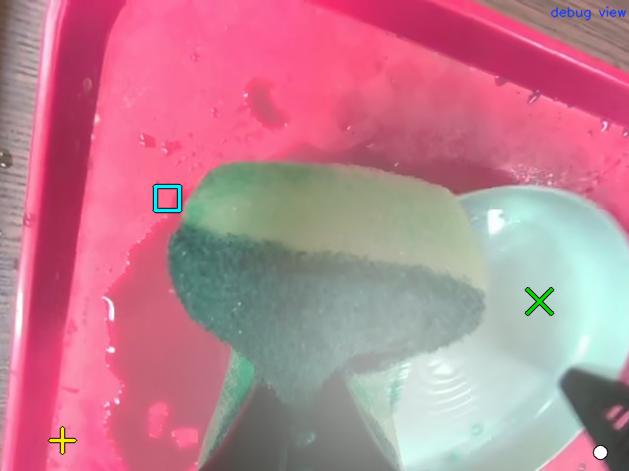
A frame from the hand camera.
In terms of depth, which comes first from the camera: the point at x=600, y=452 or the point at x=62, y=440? The point at x=62, y=440.
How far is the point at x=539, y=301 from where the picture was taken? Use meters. Approx. 0.21m.
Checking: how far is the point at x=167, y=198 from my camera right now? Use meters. Approx. 0.15m.
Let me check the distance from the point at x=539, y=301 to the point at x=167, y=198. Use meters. Approx. 0.18m.
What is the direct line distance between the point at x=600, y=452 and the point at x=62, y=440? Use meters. Approx. 0.26m.
